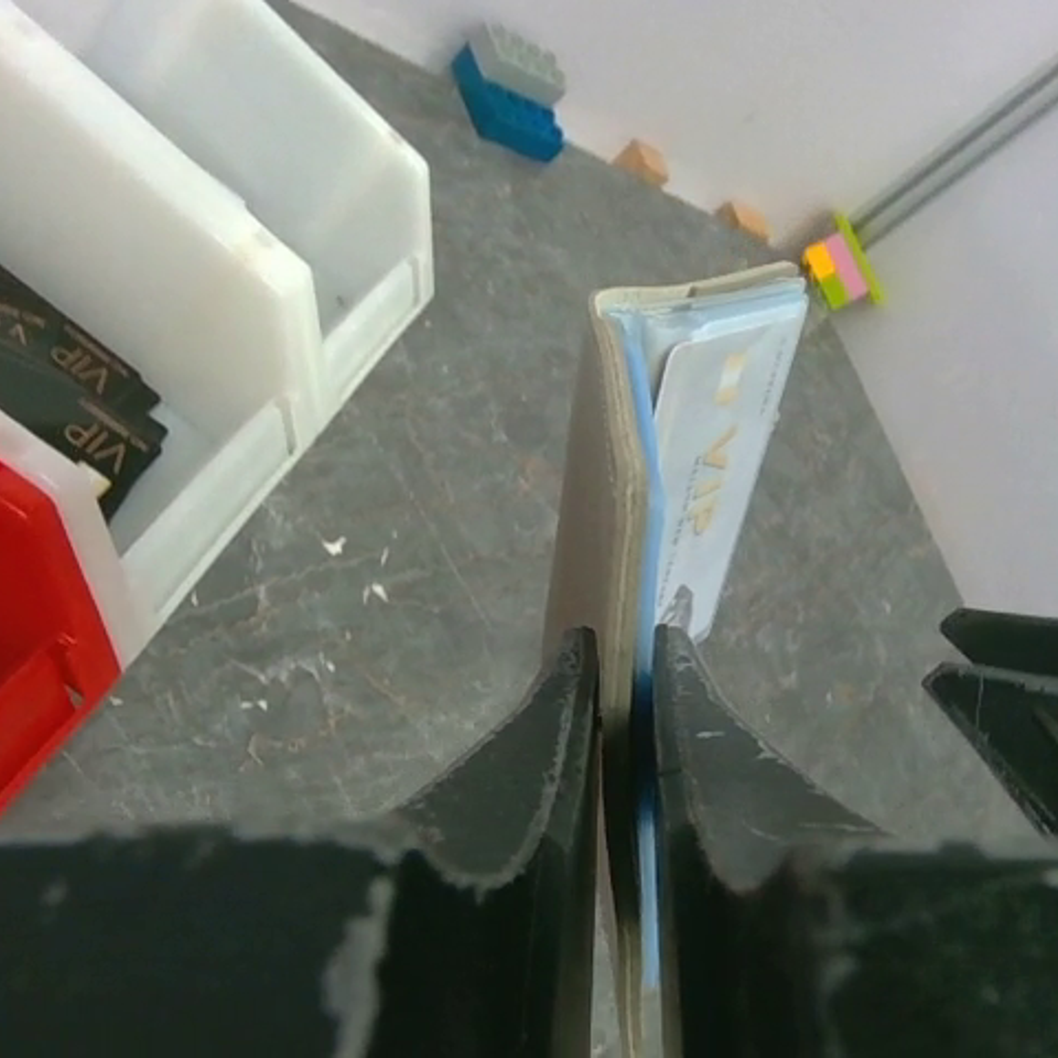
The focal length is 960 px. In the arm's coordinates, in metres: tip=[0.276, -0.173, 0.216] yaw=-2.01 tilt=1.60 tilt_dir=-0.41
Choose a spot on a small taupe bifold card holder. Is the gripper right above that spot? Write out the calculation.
Small taupe bifold card holder: pixel (684, 364)
Going straight down, the gripper lands at: (138, 964)
Gap right in the picture ~ -0.002 m
Gap up in the picture ~ 0.052 m
Picture right, in the arm's axes = (cos(yaw), sin(yaw)) = (cos(-2.01), sin(-2.01)) = (-0.425, -0.905)
Picture up, in the arm's axes = (-sin(yaw), cos(yaw)) = (0.905, -0.425)
Move = gap right * picture right + gap up * picture up = -0.002 * (-0.425, -0.905) + 0.052 * (0.905, -0.425) = (0.048, -0.020) m
Goal = tip + move = (0.276, -0.173) + (0.048, -0.020) = (0.324, -0.193) m
Length of the move = sqrt(0.048**2 + (-0.020)**2) = 0.052 m
Lined up (within 0.02 m)? 0.052 >= 0.02, so no
